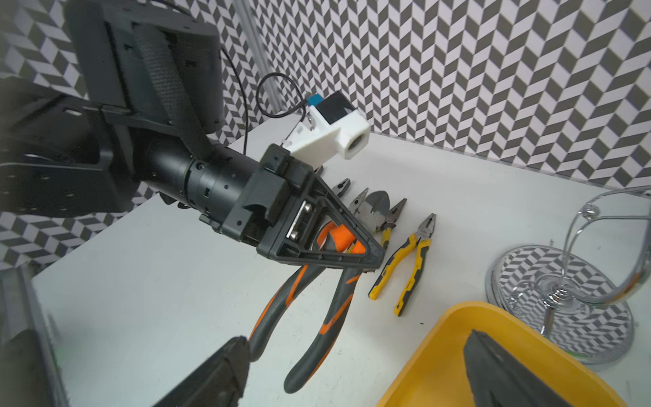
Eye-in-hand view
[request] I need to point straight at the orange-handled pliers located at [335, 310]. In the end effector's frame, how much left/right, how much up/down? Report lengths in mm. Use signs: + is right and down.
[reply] -5, 44
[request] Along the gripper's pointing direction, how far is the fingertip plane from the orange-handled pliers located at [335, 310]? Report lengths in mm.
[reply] 54
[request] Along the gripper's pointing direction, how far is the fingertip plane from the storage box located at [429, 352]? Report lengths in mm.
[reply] 95
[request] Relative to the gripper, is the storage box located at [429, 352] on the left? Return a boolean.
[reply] False
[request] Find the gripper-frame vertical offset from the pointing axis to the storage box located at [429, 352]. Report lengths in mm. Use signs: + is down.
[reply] 148
